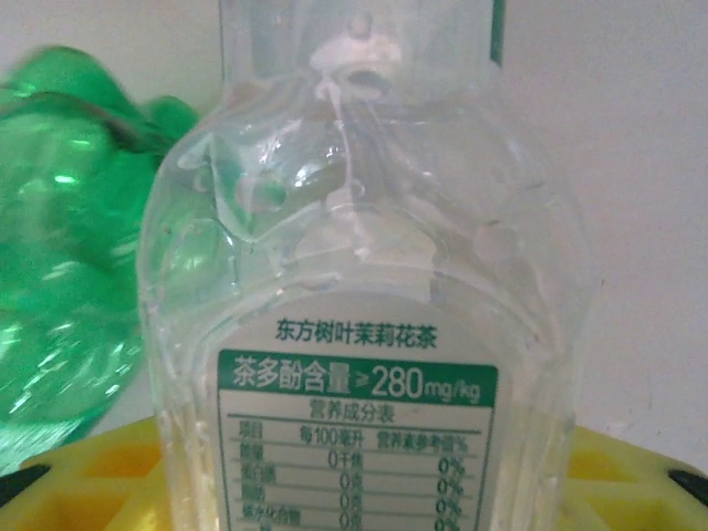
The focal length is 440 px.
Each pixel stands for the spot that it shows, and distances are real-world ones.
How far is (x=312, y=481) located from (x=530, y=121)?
0.105 meters

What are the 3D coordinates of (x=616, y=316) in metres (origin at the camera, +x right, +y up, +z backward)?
(0.076, -0.015, -0.123)

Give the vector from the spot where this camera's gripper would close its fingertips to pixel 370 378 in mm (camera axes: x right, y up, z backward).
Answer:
(1, 20, 42)

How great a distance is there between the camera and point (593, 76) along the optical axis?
0.112m

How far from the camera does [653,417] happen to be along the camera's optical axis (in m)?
0.127

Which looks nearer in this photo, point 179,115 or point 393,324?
point 393,324

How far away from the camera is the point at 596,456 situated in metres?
0.068

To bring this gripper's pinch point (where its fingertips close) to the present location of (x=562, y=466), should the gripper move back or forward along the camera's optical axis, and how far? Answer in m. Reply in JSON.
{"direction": "back", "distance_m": 0.023}

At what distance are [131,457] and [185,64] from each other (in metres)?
0.110

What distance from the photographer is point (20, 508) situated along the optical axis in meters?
0.054

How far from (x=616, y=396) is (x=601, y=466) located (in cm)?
7.4

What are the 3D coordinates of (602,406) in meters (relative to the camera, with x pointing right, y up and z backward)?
(0.075, -0.042, -0.129)

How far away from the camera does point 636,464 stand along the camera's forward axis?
0.065 metres

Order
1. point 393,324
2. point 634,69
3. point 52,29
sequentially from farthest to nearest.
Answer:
1. point 52,29
2. point 634,69
3. point 393,324

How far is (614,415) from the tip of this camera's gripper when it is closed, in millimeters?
86

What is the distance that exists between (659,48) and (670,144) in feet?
0.079

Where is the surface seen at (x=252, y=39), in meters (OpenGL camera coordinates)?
(-0.028, 0.064, -0.121)

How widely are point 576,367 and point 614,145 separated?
0.062m

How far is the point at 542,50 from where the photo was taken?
0.368 feet

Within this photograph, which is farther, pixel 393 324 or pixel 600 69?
pixel 600 69

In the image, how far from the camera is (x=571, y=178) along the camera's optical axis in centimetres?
11.8

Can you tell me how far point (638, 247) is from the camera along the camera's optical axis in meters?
0.118

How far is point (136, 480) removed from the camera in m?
0.061

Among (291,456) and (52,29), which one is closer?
(291,456)

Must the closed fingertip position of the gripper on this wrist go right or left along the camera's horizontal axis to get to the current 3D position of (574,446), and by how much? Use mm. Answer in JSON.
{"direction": "right", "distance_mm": 35}

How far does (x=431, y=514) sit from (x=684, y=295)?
108 mm

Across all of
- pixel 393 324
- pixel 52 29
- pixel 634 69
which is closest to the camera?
pixel 393 324
